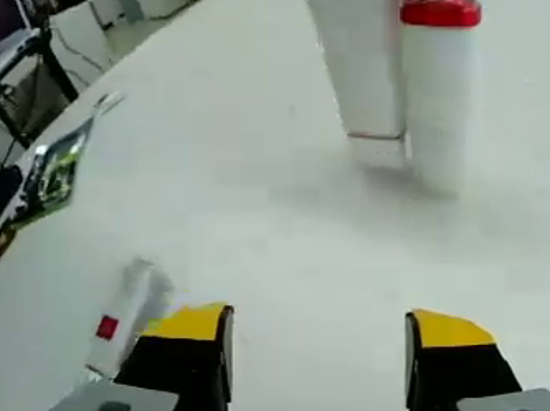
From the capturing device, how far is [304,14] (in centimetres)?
46.1

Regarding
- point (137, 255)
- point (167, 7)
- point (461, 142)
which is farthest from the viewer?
point (167, 7)

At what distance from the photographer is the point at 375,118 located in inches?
7.80

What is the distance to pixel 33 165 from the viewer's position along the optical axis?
406 millimetres

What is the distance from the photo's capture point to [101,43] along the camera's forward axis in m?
1.694

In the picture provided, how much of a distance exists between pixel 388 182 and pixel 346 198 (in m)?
0.032

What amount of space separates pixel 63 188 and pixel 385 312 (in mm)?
349

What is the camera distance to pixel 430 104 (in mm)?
161

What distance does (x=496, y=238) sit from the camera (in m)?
0.180

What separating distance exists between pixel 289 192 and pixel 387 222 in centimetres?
7.4

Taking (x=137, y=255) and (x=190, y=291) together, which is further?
(x=137, y=255)

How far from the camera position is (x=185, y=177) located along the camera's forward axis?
0.297 metres

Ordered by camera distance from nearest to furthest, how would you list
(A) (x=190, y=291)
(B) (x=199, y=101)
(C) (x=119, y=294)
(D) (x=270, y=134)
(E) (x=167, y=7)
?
(C) (x=119, y=294), (A) (x=190, y=291), (D) (x=270, y=134), (B) (x=199, y=101), (E) (x=167, y=7)

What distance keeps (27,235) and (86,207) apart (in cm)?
9.6

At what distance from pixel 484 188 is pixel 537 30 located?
278mm

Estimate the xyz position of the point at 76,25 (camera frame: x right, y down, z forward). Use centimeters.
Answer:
(-113.7, -92.7, 152.3)

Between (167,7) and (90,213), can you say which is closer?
(90,213)

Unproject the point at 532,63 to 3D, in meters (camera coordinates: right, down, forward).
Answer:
(0.258, -0.135, 0.260)

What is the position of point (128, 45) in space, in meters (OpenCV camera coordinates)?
(-1.433, -1.438, 2.845)

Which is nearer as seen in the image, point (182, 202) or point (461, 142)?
point (461, 142)

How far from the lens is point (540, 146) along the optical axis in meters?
0.204

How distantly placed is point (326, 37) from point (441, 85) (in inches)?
2.59

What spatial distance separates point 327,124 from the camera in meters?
0.288
